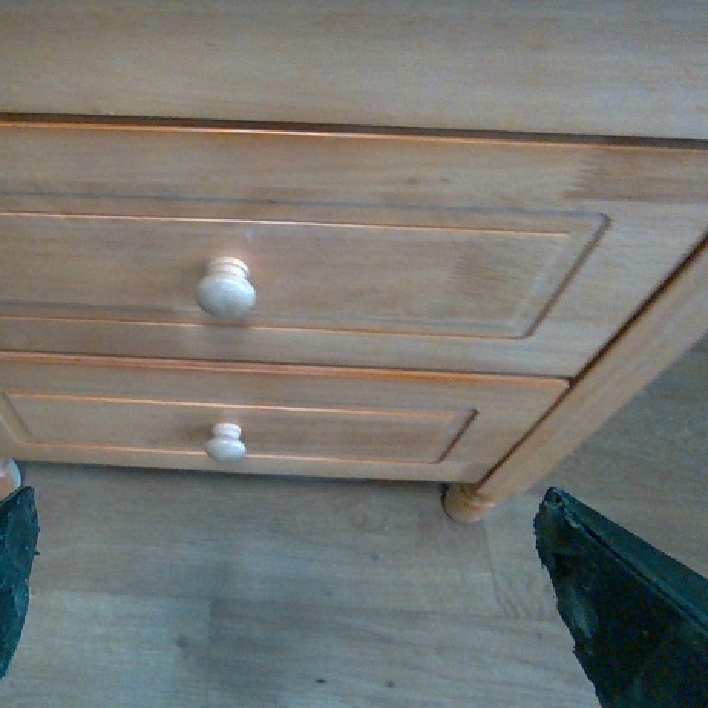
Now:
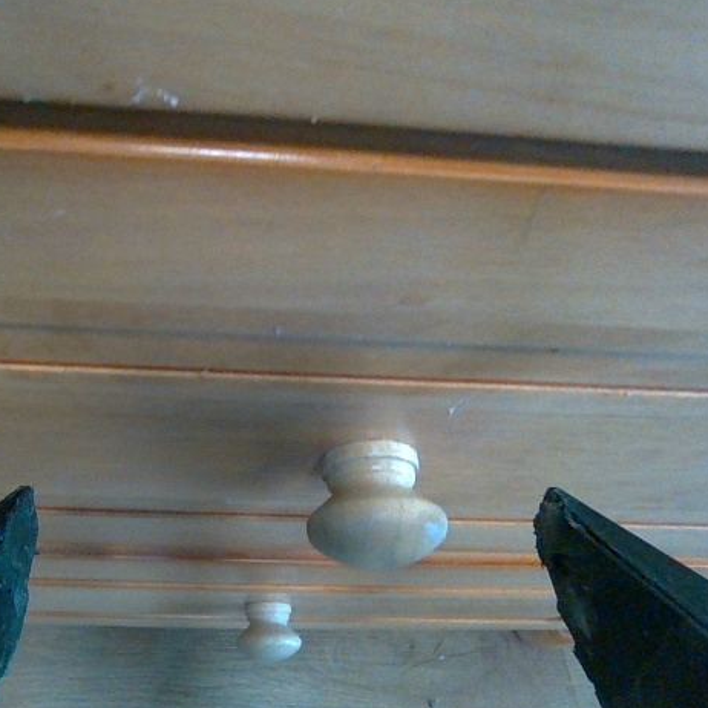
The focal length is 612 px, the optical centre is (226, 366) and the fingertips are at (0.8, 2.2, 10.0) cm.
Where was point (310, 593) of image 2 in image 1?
[248, 412]
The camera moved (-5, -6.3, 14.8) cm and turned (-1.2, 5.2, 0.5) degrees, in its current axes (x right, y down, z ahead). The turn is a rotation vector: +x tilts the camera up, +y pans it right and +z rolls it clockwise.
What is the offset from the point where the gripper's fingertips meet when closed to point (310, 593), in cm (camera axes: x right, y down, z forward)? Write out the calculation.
Match in image 1: (248, 412)
Lens distortion: small
With the camera's turn undone = (248, 412) rotated by (1.2, -5.2, -0.5) degrees = (193, 399)
Disparity in y = 399 - 593 = -194 px
Pixels from centre = 399 - 366 = 33 px
Depth = (focal length * move down - pixels from centre * move ahead) / disparity = (612 * (-6.3) - 33 * 14.8) / (-194) = (-3855.6 - 488.4) / (-194) = -4344 / (-194) = 22.4 cm
Right of the camera = (x - centre x) * depth / focal length = (310 - 226) * 22.4 / 612 = 3.1 cm
Down from the camera = (y - centre y) * depth / focal length = (593 - 366) * 22.4 / 612 = 8.3 cm
From the fingertips = (right, down, depth) - fingertips = (3.1, 8.3, 22.4) - (0.8, 2.2, 10.0) = (2.3, 6.1, 12.4) cm
Between the fingers? no
